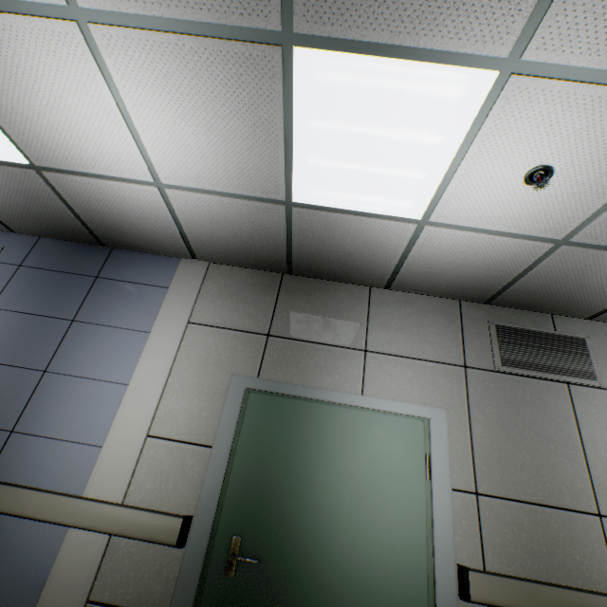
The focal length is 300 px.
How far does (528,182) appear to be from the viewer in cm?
181

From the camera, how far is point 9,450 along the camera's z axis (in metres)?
2.35

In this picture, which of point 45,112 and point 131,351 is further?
point 131,351

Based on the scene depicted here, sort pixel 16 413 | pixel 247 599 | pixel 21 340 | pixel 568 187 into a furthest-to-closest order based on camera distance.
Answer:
pixel 21 340 → pixel 16 413 → pixel 247 599 → pixel 568 187

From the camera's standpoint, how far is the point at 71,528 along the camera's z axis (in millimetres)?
2117

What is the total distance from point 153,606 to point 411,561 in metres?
1.74

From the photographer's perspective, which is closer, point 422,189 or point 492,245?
point 422,189

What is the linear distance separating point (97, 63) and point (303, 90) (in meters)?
1.11

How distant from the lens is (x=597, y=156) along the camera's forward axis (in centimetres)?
163

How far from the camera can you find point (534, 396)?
2.68 m

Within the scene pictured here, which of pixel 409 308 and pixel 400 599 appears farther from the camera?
pixel 409 308

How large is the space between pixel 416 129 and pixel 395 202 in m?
0.52

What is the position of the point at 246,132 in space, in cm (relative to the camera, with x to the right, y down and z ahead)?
(-34, -103, 182)

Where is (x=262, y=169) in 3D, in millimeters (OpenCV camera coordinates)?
(-277, -902, 2039)

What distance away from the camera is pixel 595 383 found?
274 cm

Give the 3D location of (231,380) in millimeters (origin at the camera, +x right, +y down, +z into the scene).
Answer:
(-620, 670, 2629)

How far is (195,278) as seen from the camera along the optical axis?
10.1 feet

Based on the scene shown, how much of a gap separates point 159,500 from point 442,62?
125 inches

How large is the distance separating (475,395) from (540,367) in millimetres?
713

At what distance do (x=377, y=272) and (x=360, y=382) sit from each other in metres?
1.03

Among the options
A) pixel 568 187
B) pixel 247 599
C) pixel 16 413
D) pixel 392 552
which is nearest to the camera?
pixel 568 187

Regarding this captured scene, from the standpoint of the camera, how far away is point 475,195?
196 cm

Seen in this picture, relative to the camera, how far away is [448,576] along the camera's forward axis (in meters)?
2.08
